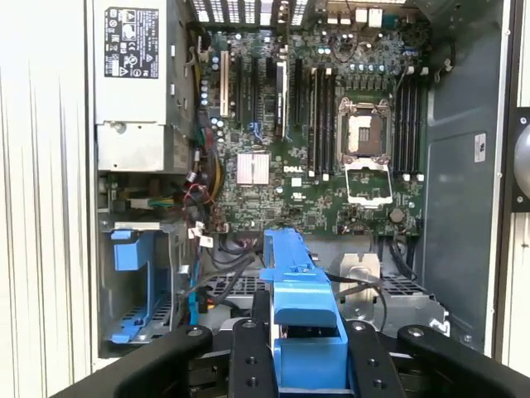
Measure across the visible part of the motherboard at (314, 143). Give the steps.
True size ≈ 29.5 cm
Edge pixels: (313, 25), (315, 234)
Apparent size = sqrt((315 - 313)^2 + (234 - 25)^2) = 209 px
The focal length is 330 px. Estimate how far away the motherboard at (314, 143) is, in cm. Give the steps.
Distance = focal length * true size / apparent size = 330 * 29.5 / 209 = 46.6 cm
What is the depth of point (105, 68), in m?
0.305
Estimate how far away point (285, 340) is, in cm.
10.0
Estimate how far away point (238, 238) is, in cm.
47.6
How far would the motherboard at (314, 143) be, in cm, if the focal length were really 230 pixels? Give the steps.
Distance = focal length * true size / apparent size = 230 * 29.5 / 209 = 32.5 cm
